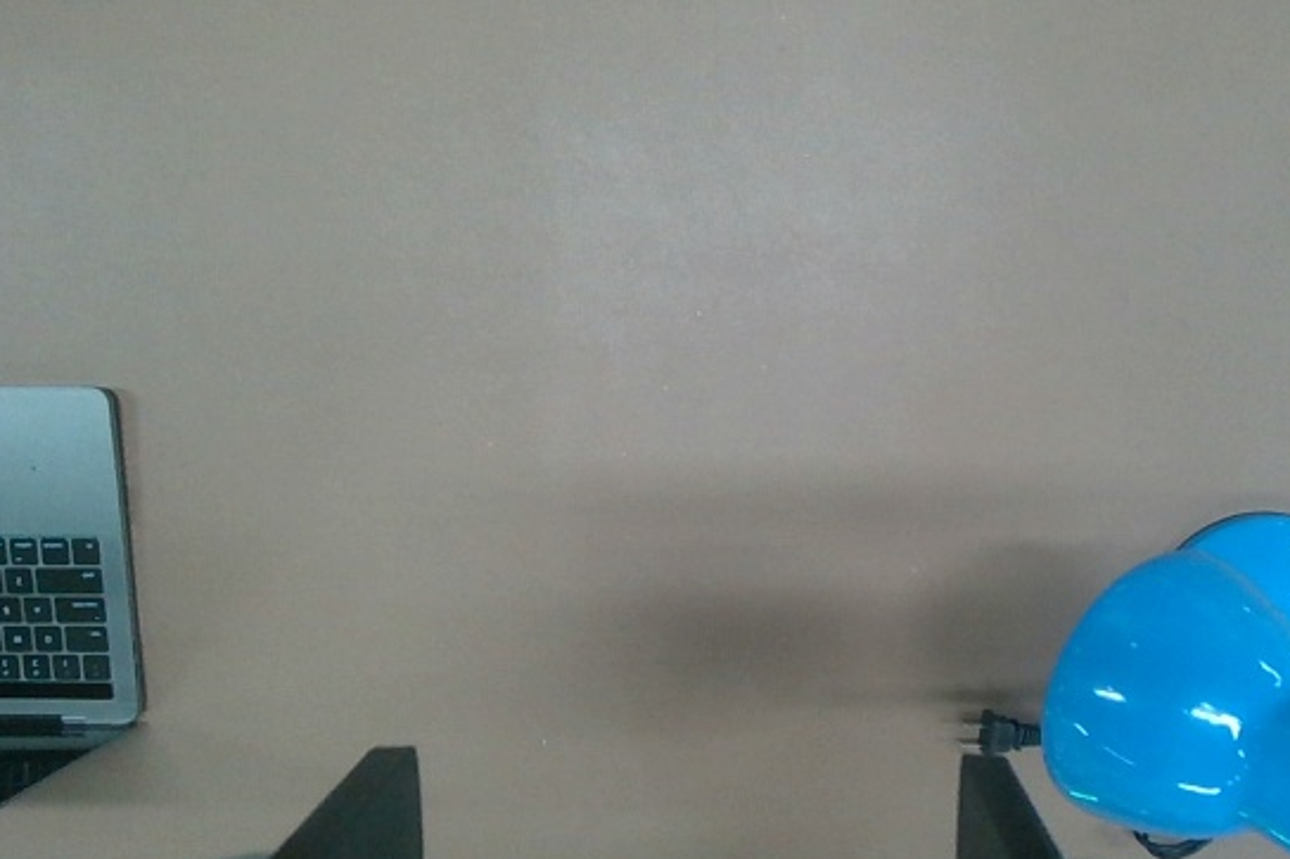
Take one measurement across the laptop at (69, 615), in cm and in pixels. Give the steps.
Real size ≈ 23.5 cm
Edge pixels: (69, 387), (69, 762)
Size in the image = 762 - 387 = 375 px
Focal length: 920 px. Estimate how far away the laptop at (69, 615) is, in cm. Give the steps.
Depth = focal length × real size / size in the image = 920 × 23.5 / 375 = 57.7 cm
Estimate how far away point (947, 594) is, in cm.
56.3
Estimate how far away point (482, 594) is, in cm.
56.6
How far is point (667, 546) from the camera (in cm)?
56.1
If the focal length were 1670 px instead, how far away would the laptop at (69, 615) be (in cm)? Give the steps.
Depth = focal length × real size / size in the image = 1670 × 23.5 / 375 = 104.7 cm
